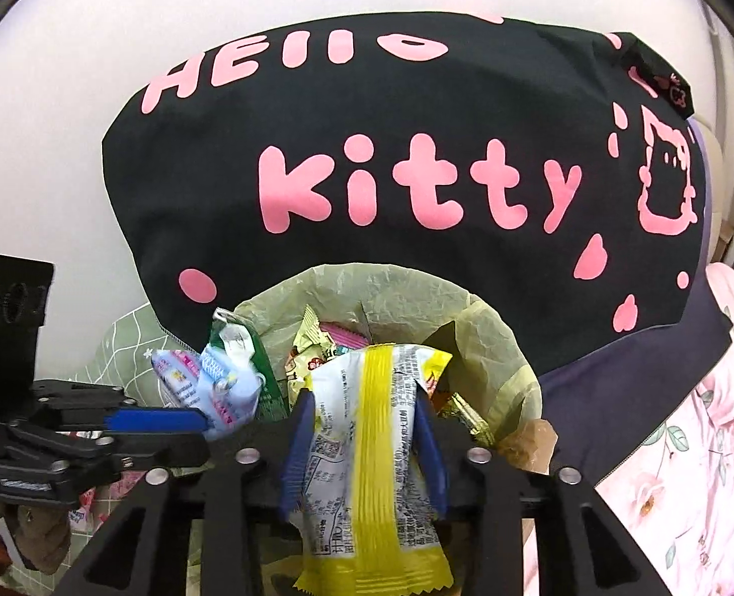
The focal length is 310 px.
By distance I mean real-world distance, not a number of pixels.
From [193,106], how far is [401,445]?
0.894ft

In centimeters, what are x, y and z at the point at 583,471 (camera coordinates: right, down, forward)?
(27.5, 21.2, 27.8)

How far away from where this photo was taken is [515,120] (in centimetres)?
20.5

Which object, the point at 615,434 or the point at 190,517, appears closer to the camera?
the point at 190,517

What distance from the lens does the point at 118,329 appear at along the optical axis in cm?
31.4

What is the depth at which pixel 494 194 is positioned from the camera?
0.226 m

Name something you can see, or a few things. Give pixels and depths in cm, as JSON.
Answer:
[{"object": "yellow wrapper", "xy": [377, 465], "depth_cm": 9.0}]

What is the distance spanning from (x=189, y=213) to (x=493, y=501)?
10.03 inches

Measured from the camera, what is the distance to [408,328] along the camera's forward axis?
6.79 inches

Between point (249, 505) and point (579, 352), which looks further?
point (579, 352)

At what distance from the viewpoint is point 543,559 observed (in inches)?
1.93

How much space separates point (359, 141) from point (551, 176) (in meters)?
0.169

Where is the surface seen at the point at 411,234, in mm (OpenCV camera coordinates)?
(33, -47, 226)

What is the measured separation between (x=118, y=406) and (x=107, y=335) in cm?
29.5

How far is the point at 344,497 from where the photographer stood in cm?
8.4

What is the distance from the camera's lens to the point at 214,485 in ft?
0.205

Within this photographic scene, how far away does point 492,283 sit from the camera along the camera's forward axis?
0.890 feet

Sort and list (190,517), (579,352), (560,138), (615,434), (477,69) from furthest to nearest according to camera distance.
(579,352) → (615,434) → (560,138) → (477,69) → (190,517)
